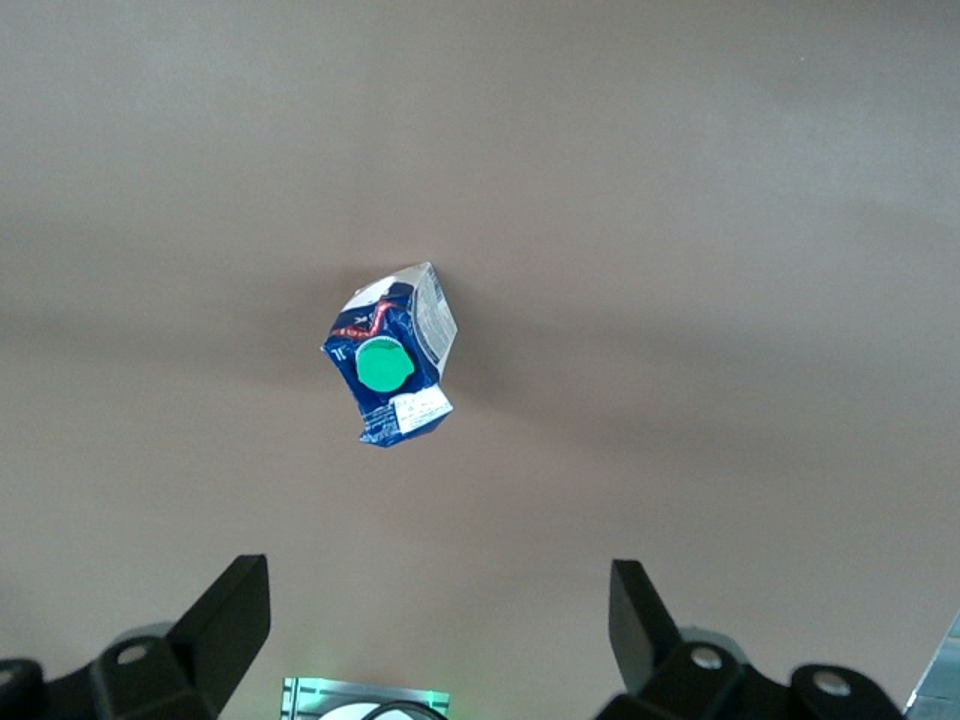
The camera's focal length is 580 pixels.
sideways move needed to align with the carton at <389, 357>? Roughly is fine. 44 millimeters to the left
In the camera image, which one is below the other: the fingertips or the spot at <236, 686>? The spot at <236, 686>
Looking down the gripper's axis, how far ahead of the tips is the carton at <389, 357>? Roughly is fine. About 191 millimeters
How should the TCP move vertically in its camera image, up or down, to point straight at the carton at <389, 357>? Up
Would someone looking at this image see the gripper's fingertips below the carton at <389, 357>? Yes
